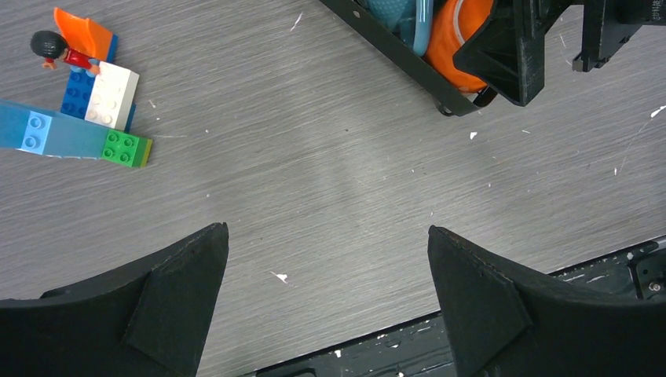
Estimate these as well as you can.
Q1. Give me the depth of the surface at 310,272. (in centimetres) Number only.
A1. 40

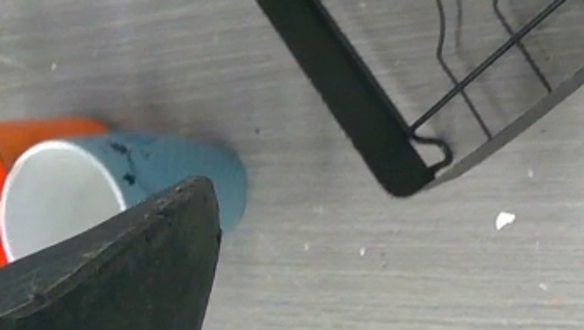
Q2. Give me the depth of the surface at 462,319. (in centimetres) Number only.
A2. 37

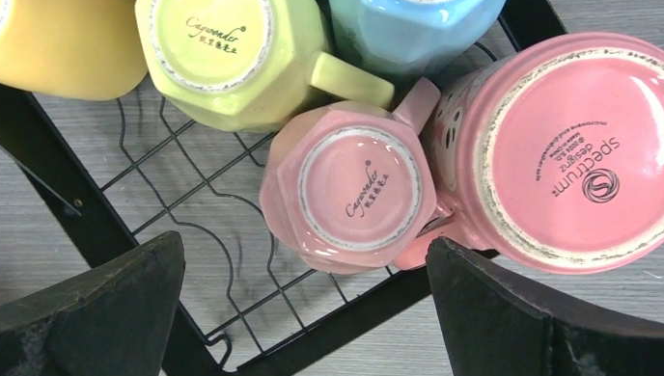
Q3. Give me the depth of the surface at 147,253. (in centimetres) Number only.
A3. 12

